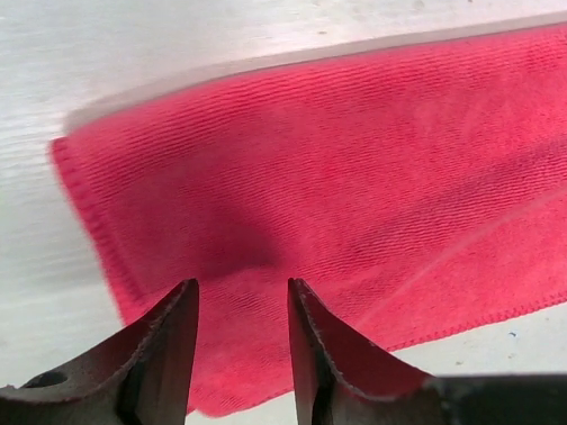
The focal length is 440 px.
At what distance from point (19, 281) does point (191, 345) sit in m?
0.070

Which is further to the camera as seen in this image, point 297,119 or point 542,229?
point 542,229

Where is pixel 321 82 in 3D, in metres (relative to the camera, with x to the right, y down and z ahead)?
(0.011, -0.039, 0.134)

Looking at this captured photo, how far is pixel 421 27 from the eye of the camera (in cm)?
14.0

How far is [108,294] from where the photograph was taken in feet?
0.529

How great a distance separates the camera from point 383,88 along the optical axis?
139 mm

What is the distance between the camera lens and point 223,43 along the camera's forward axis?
12.8 centimetres

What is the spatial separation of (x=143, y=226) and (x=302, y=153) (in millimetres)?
58

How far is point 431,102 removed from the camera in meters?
0.147

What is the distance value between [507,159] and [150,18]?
13.6 cm

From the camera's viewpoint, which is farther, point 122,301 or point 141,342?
point 122,301

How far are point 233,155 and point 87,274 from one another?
0.231 ft

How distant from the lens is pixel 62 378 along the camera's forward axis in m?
0.070

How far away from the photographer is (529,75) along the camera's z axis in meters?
0.153

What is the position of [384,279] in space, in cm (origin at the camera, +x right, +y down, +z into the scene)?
(4.1, 2.7, 18.1)

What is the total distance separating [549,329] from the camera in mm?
237

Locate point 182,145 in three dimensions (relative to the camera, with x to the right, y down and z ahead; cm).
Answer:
(-3.0, -2.0, 13.0)

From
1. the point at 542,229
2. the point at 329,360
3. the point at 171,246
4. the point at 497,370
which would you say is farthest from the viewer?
the point at 497,370

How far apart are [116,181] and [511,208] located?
152mm

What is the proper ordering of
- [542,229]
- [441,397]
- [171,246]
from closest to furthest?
[441,397]
[171,246]
[542,229]

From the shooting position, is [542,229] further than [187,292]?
Yes

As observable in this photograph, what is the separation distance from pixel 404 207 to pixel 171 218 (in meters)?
0.086

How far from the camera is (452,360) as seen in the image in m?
0.230
